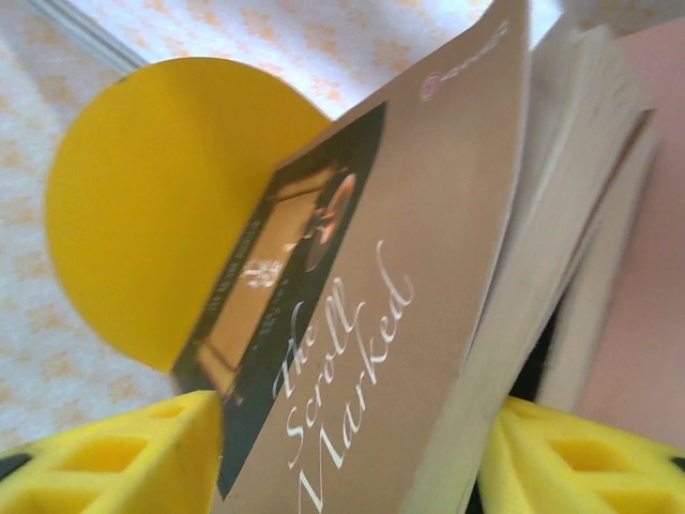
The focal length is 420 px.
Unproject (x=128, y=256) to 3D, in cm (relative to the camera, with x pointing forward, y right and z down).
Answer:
(23.2, -12.2, 0.2)

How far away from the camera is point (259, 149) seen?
270 millimetres

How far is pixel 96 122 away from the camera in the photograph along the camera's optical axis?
221 mm

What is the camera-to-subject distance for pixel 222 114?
0.257m

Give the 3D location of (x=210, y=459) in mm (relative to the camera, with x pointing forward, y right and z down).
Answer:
(85, -28, 42)

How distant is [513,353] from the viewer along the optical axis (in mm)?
84

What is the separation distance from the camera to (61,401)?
29.75 inches

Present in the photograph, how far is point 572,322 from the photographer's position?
0.323 ft

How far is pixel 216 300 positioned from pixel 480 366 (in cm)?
18.6

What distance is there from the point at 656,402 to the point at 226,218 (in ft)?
0.747

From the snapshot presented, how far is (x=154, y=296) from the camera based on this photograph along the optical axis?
0.788 ft

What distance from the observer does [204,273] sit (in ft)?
0.836

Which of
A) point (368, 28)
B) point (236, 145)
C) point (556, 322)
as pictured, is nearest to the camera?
point (556, 322)

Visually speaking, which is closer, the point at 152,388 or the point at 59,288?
the point at 59,288

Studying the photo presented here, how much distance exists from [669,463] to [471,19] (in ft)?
1.361

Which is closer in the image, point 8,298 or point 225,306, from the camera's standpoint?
point 225,306

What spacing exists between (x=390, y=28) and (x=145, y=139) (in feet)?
1.030

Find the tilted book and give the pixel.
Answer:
[375, 311]

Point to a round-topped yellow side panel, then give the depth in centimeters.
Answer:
(151, 205), 23.7 centimeters
